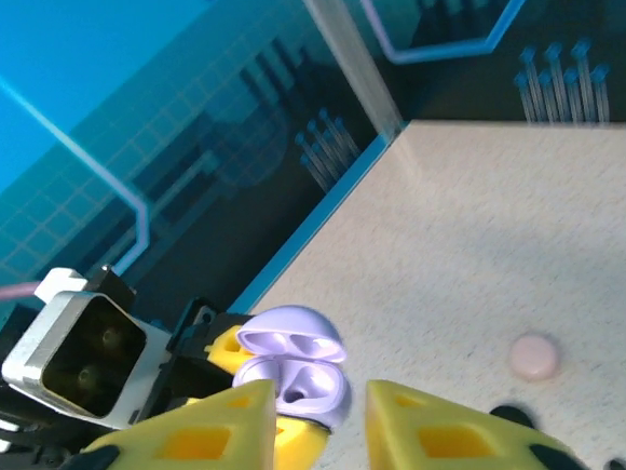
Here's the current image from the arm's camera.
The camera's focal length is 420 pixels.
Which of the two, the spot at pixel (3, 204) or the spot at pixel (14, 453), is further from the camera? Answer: the spot at pixel (3, 204)
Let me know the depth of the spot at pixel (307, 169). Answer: 0.880 m
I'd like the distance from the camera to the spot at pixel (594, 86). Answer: 0.593 m
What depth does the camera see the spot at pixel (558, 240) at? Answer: 0.538 m
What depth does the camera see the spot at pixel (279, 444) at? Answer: 0.161 m
